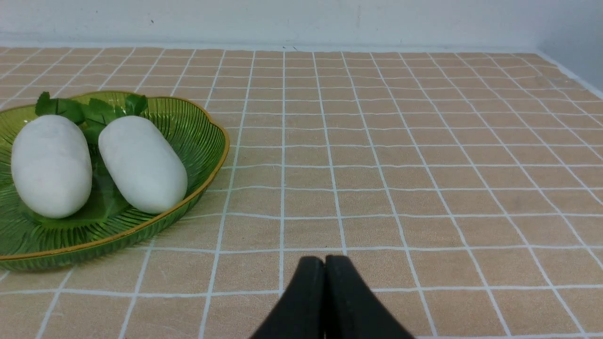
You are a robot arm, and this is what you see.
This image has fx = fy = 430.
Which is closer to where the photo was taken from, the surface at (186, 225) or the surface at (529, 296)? That's the surface at (529, 296).
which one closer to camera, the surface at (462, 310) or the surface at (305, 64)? the surface at (462, 310)
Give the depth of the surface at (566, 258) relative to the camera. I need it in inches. The depth is 12.9 in.
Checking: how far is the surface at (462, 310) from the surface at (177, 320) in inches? About 7.3 in.
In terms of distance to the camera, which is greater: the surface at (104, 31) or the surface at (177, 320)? It would be the surface at (104, 31).
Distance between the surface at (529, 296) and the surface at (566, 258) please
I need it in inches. 2.3 in
